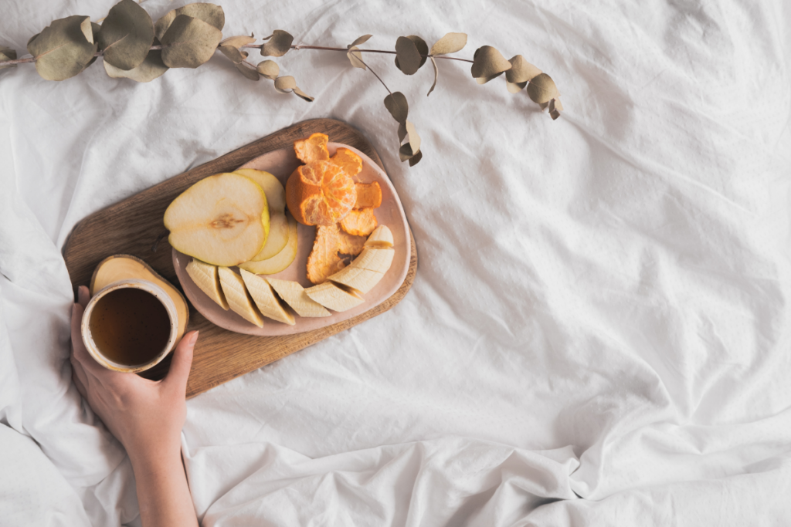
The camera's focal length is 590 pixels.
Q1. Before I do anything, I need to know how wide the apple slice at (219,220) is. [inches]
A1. roughly 3.3 inches

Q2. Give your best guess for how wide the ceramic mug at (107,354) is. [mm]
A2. roughly 74 millimetres

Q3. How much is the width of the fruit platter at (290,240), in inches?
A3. roughly 7.9 inches

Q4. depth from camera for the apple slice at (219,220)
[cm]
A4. roughly 47.9 centimetres

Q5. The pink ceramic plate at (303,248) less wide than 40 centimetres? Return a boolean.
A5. true

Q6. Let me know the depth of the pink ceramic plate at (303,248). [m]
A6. roughly 0.515 metres

